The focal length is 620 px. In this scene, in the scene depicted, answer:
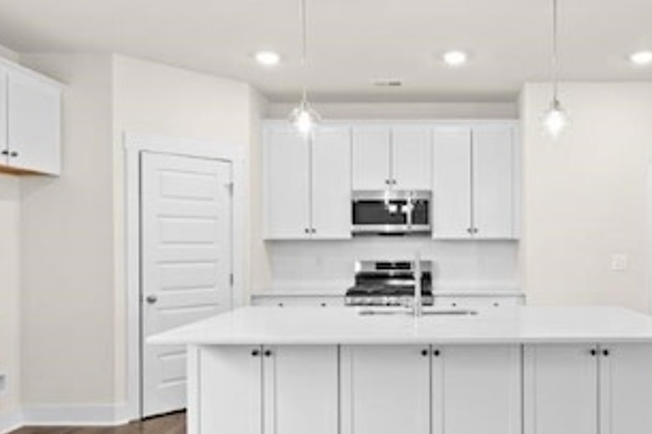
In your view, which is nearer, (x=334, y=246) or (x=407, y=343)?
(x=407, y=343)

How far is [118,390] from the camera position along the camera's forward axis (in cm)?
479

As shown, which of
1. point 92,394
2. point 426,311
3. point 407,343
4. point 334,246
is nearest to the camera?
point 407,343

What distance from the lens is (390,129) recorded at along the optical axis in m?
5.69

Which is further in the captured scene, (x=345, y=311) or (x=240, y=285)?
(x=240, y=285)

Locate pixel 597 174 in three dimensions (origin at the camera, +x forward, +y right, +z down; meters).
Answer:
(4.97, 2.32, -0.37)

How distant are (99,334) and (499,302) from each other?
315 centimetres

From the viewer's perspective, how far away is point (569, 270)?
4950 millimetres

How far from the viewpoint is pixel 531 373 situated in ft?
9.40

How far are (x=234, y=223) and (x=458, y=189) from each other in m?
1.99

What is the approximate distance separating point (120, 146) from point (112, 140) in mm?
73

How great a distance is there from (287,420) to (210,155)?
110 inches

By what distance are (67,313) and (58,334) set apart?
6.5 inches

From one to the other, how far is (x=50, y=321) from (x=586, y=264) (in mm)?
4172

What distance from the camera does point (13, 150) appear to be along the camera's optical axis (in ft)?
14.6

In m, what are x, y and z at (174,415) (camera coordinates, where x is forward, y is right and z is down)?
(4.95, -1.12, 1.54)

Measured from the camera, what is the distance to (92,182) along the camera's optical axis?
16.0 feet

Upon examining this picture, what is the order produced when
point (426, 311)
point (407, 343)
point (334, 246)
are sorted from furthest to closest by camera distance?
point (334, 246), point (426, 311), point (407, 343)

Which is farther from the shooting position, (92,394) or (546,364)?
(92,394)

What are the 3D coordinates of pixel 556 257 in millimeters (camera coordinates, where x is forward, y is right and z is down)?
(4972, 1965, 345)

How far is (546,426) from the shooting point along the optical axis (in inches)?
112

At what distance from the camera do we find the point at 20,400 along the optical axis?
487 cm

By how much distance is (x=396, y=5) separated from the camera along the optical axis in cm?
367
